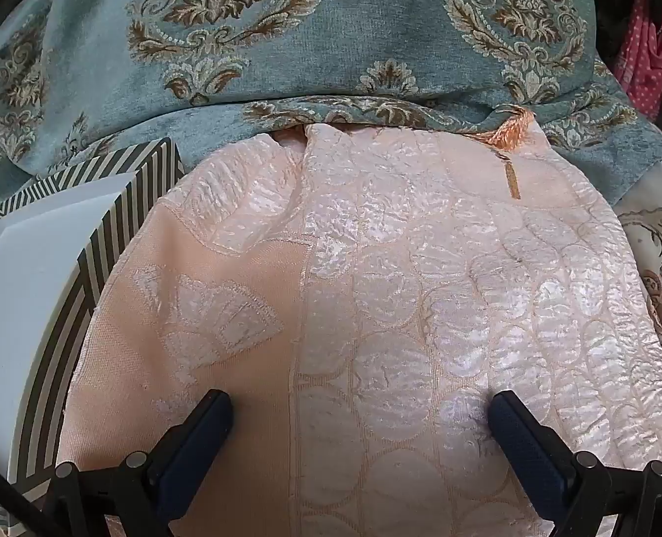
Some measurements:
(1) distance from camera to the spot at pixel <545, 232>? A rough figure will do. Reply in plain English.
Solution: By my estimate, the spot at pixel <545, 232> is 15 cm from the camera.
(2) I need the actual distance from the spot at pixel <416, 520> to the spot at pixel <502, 168>, not the on-screen one. A rough figure will do. Reply in plain English.
Solution: The distance separating the spot at pixel <416, 520> and the spot at pixel <502, 168> is roughly 23 cm.
(3) How far is the spot at pixel <178, 226> from me, looking through this camera? A rough figure will do. Reply in plain English.
Solution: By my estimate, the spot at pixel <178, 226> is 14 cm from the camera.
(4) camera to the spot at pixel <502, 168> distance pls
A rough figure will do. Reply in plain English.
Solution: Along the camera's viewing axis, the spot at pixel <502, 168> is 19 cm out.
